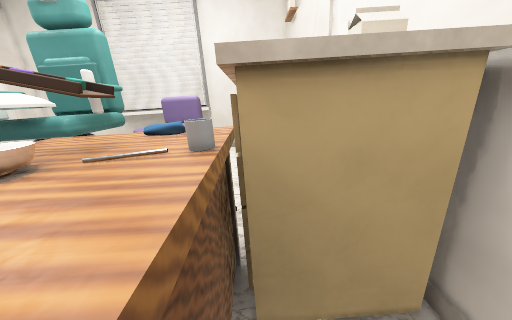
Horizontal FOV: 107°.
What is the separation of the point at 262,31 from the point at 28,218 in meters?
3.844

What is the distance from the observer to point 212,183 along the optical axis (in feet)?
1.212

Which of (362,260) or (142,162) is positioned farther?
(362,260)

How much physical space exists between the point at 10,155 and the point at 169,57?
358.9cm

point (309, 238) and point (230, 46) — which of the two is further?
point (309, 238)

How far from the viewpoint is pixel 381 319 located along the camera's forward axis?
768 mm

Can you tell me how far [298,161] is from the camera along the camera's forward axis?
57.5 cm

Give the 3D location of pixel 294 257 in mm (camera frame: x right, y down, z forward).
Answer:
(138, 349, 682)

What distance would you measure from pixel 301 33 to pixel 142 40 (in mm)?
2668

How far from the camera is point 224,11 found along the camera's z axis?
3.185 m

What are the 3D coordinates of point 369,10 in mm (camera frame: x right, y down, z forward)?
(353, -464, 592)

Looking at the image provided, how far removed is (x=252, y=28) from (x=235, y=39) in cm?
34.0

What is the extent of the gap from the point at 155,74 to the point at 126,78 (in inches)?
20.52

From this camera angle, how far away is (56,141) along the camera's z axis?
80.6 centimetres

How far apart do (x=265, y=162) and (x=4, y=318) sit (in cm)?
50.0

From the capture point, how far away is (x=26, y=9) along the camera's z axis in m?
3.095

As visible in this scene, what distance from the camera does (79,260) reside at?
0.498ft

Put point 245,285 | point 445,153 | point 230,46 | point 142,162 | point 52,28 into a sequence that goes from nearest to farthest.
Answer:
point 142,162 < point 230,46 < point 445,153 < point 245,285 < point 52,28

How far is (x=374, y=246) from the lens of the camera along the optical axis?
0.678m

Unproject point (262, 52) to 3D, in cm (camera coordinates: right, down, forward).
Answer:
(1.5, -25.3, 44.9)

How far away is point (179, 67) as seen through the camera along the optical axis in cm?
335.3

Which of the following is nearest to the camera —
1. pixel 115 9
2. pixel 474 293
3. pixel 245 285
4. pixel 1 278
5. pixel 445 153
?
pixel 1 278
